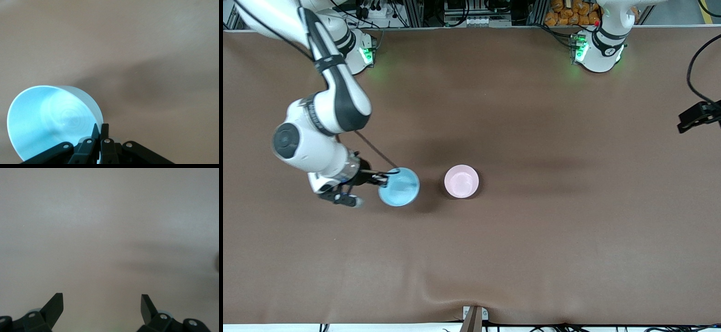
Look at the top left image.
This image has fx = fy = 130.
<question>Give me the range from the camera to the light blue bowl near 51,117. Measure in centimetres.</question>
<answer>~19.5 centimetres</answer>
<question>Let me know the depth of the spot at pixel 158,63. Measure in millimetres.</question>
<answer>~288 millimetres</answer>
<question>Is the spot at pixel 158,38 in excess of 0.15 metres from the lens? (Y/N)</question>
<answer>Y</answer>
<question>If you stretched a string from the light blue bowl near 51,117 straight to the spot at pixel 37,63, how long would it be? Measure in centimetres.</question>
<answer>~22.4 centimetres</answer>
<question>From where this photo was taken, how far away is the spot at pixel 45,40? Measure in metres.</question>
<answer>~0.339 metres</answer>
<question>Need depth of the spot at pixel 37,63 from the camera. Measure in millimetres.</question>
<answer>~359 millimetres</answer>
